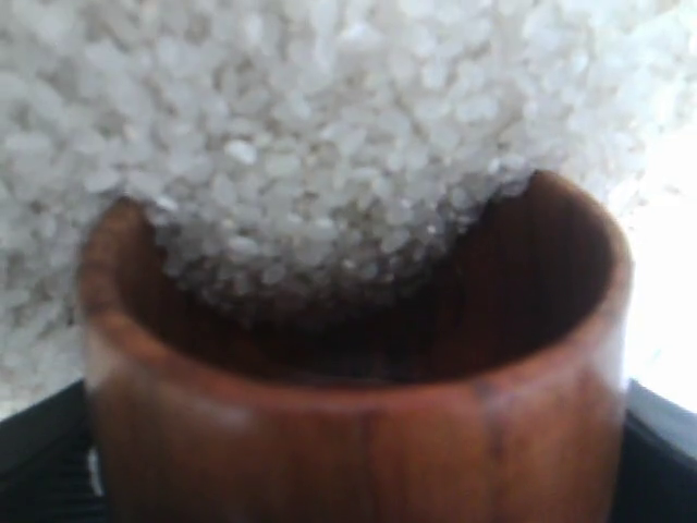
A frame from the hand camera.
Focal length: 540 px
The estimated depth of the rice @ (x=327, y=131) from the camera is 8.6 cm.
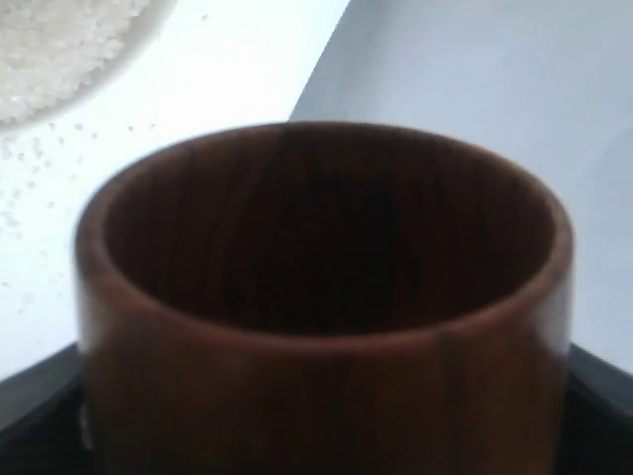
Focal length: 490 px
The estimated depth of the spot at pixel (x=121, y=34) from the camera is 17.4 cm.
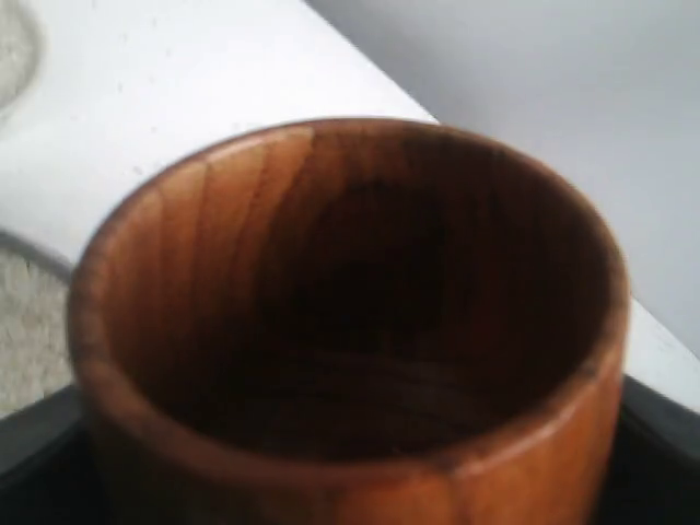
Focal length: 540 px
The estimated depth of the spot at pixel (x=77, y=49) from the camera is 36.0 cm.
